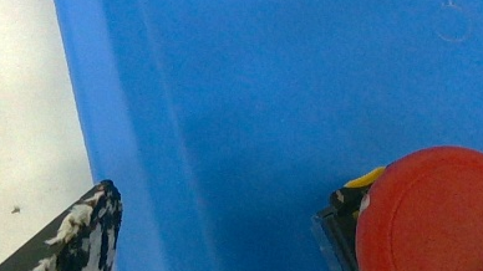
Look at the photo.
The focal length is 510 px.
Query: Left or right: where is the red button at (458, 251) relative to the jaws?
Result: right
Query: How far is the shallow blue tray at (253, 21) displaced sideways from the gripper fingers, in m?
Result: left 0.022 metres
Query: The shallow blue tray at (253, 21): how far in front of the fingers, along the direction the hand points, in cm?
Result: approx. 9.8 centimetres
